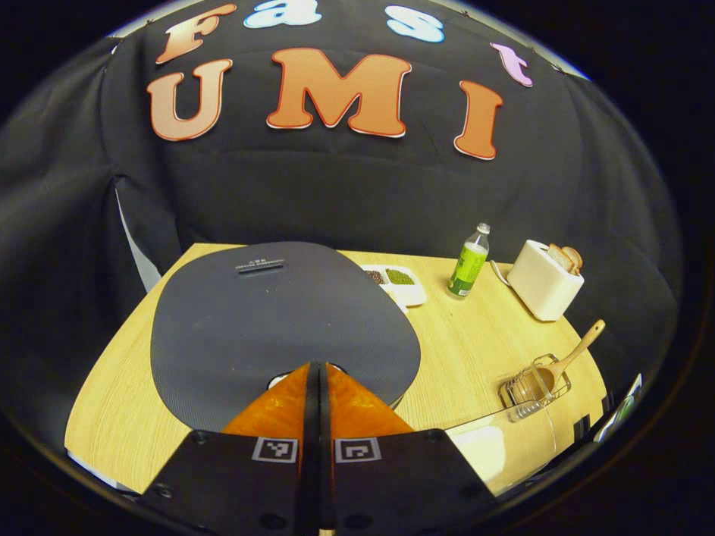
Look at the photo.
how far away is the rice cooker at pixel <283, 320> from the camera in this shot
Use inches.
Depth: 7.4 in.
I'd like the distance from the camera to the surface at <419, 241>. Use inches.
That's 30.2 in.
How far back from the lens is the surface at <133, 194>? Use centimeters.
I'd estimate 58.4 cm.
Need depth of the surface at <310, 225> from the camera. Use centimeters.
Estimated at 71.3 cm.
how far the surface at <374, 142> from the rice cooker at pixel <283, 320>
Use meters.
Just about 0.576 m.
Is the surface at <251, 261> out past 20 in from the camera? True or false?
False
